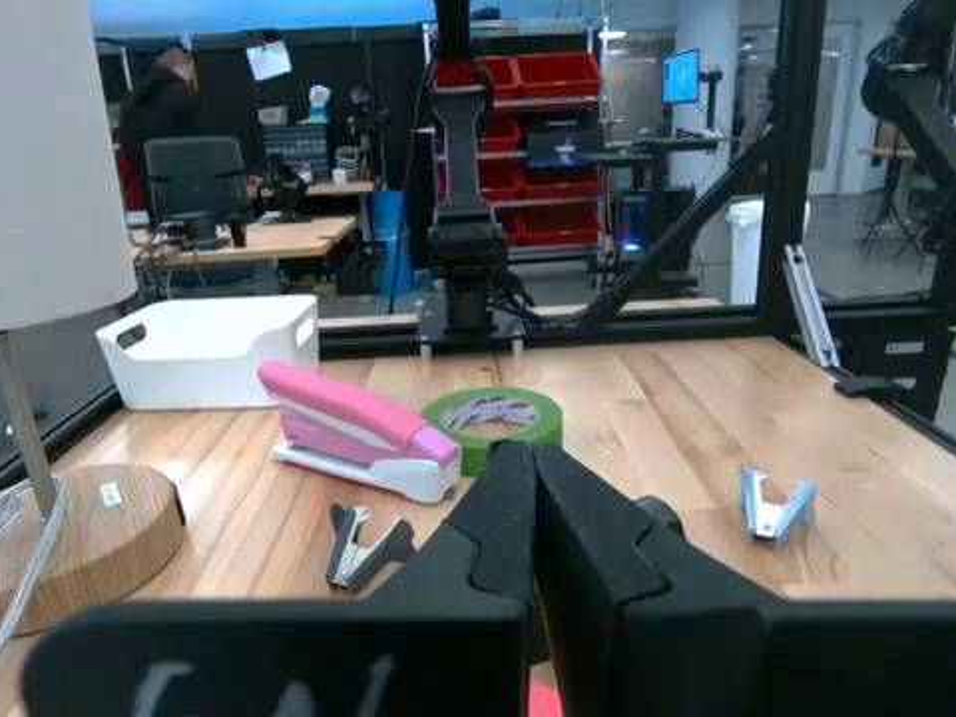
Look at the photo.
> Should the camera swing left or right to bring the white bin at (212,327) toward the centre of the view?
Left
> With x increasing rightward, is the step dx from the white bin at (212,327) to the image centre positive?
Yes
